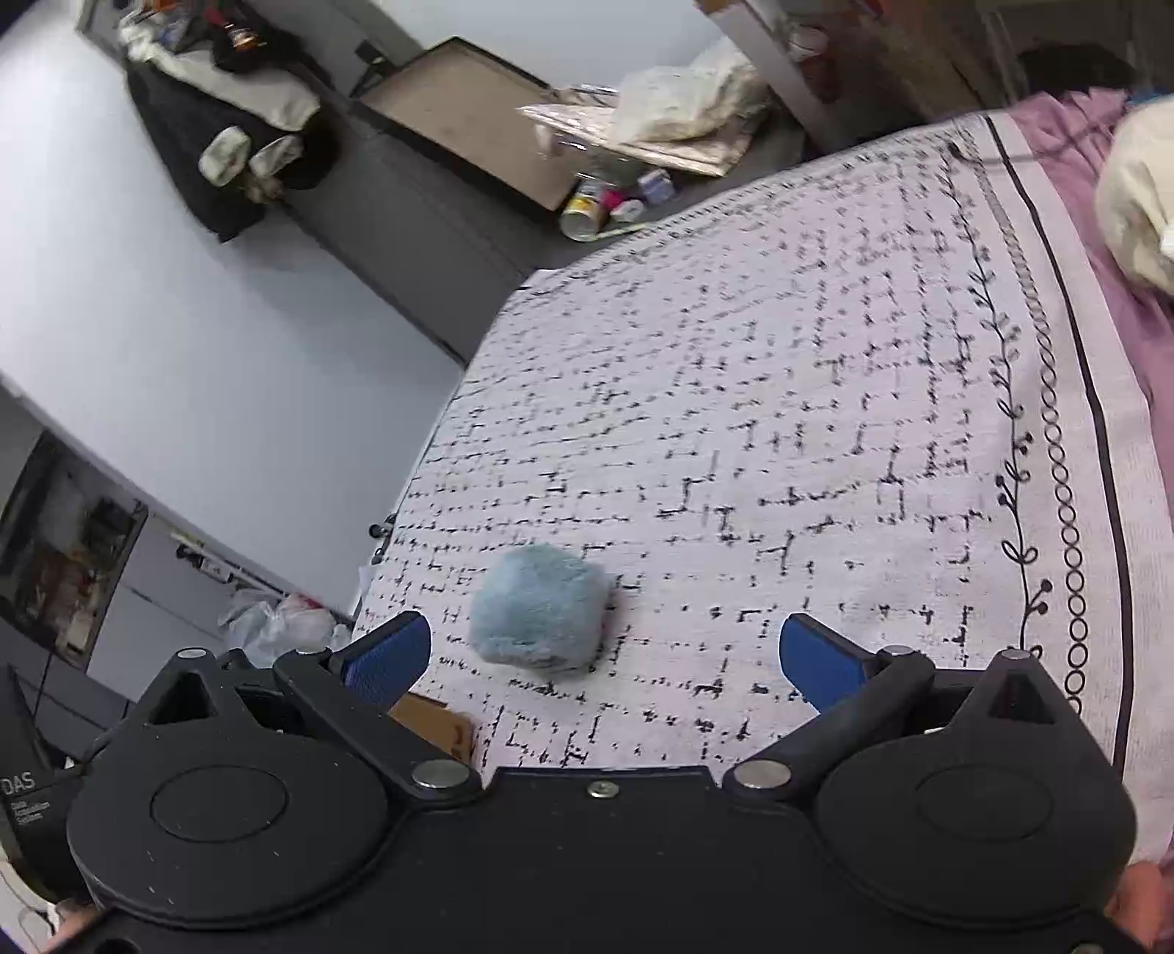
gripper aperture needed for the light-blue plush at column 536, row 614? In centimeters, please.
7.8
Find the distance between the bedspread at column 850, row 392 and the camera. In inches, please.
11.9
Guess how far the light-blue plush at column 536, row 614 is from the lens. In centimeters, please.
30.2
